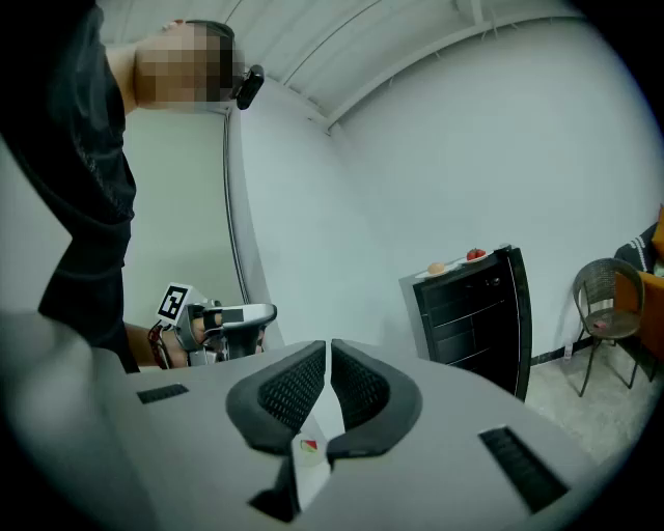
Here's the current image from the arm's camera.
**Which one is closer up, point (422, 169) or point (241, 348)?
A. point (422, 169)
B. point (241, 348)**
B.

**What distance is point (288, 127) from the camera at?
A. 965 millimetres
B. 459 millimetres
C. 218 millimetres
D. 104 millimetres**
A.

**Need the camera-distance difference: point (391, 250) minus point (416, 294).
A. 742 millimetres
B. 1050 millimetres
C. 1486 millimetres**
A.

